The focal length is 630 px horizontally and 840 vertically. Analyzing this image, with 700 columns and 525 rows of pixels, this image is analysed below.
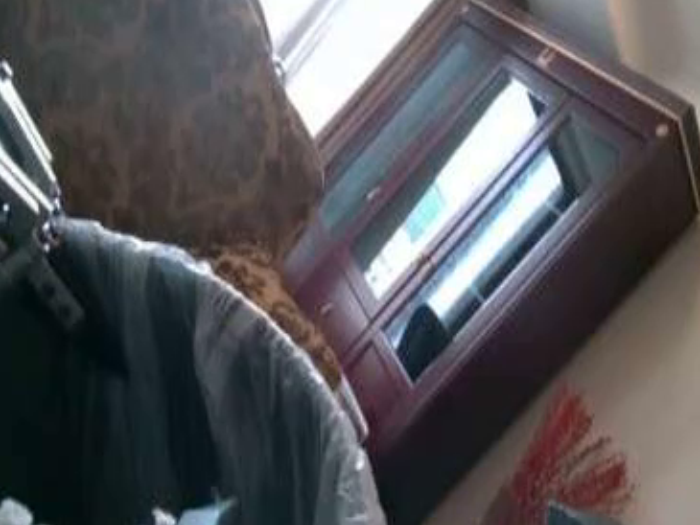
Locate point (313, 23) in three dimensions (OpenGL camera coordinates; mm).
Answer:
(-205, 1016, -3638)

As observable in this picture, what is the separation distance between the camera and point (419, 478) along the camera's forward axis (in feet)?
8.15

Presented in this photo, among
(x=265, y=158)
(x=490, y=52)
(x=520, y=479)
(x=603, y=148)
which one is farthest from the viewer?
(x=490, y=52)

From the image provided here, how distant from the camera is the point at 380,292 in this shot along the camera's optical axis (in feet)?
9.20

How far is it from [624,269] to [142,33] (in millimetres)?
1978

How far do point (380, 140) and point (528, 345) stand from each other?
138.3 centimetres

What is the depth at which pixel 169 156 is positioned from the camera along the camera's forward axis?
4.606 feet

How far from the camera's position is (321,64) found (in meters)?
3.74

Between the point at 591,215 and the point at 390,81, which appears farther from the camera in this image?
the point at 390,81

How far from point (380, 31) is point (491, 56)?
792mm

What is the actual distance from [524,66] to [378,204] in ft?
2.85

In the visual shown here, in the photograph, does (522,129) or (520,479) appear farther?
(522,129)

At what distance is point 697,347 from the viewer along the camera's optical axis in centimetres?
231.4

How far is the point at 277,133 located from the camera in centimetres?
155.6

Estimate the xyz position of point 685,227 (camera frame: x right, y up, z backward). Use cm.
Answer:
(138.6, 10.8, -256.5)

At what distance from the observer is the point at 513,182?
8.846 ft

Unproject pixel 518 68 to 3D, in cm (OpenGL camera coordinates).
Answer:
(82.8, 71.0, -309.6)

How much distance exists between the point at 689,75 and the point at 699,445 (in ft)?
4.97

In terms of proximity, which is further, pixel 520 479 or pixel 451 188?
pixel 451 188

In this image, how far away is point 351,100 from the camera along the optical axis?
12.308 ft

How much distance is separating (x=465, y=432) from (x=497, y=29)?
1706mm

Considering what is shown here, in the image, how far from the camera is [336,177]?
3458 millimetres

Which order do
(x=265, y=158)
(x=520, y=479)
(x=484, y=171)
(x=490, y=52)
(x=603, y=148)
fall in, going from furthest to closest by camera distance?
(x=490, y=52), (x=484, y=171), (x=603, y=148), (x=520, y=479), (x=265, y=158)
